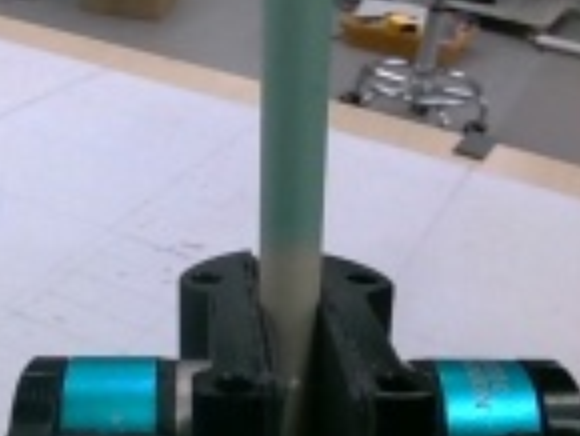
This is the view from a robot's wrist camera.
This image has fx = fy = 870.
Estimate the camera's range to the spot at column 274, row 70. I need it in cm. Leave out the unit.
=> 8.8
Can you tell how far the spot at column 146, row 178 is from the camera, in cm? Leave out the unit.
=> 45.1
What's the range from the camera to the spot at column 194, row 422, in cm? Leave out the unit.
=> 7.9
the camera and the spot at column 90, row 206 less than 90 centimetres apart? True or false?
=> True
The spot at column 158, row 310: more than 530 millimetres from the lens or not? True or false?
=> False
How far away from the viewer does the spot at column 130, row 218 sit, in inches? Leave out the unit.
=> 16.2
